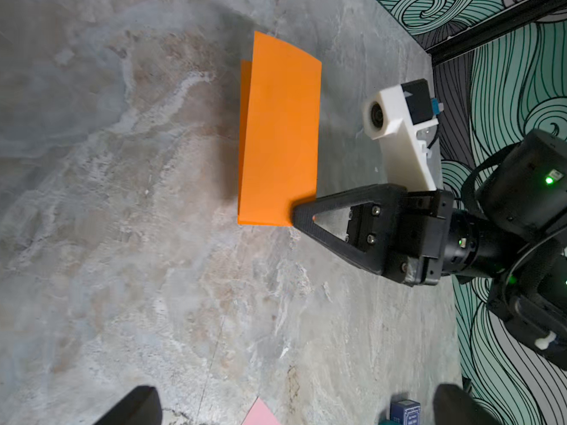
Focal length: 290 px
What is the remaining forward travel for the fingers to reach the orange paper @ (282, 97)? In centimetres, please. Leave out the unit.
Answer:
17.3
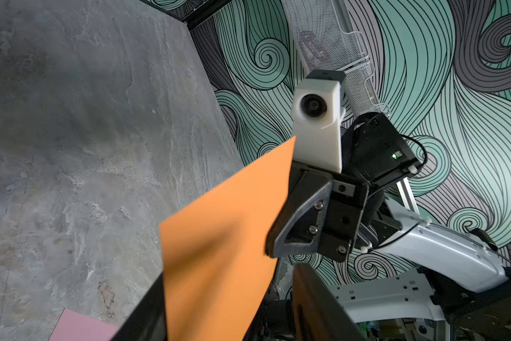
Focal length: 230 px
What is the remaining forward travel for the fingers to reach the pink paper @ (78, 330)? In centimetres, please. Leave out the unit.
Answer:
6.4
